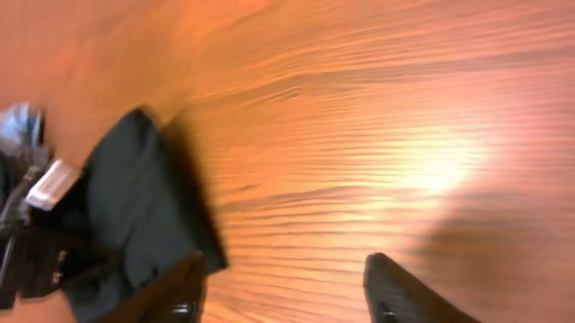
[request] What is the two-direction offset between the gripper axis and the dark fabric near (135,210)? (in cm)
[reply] left by 16.7 cm, then down by 11.2 cm
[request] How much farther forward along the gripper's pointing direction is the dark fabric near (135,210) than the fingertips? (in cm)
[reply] 19.6 cm
